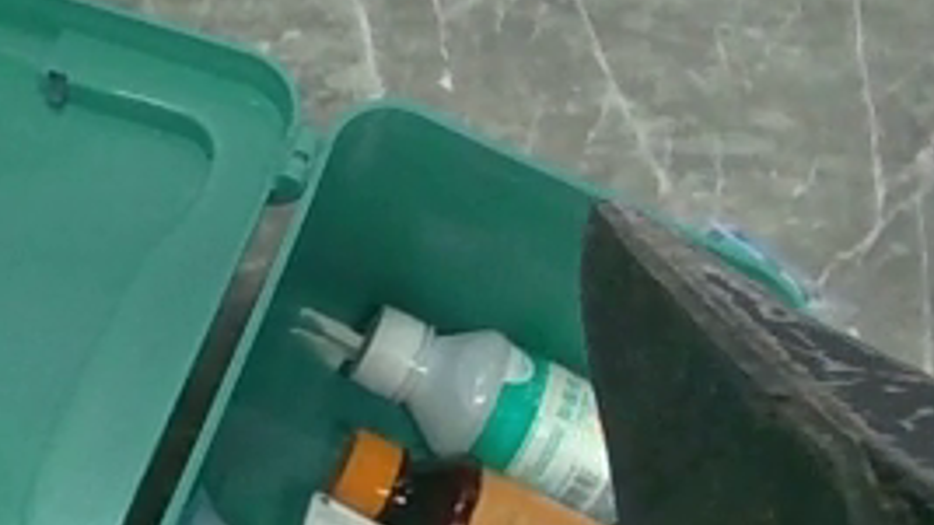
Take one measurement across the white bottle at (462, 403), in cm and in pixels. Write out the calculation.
Real size ≈ 4.3 cm
Opposite edges: (443, 452), (492, 332)
Size in pixels = √((492 - 443)² + (452 - 332)²) = 130 px
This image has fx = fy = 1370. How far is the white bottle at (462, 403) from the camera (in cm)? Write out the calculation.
Depth = focal length × real size / size in pixels = 1370 × 4.3 / 130 = 45.3 cm
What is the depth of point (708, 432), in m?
0.100
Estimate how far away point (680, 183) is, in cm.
57.8
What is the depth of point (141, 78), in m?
0.419
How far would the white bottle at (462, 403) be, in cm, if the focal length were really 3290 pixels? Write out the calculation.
Depth = focal length × real size / size in pixels = 3290 × 4.3 / 130 = 108.8 cm
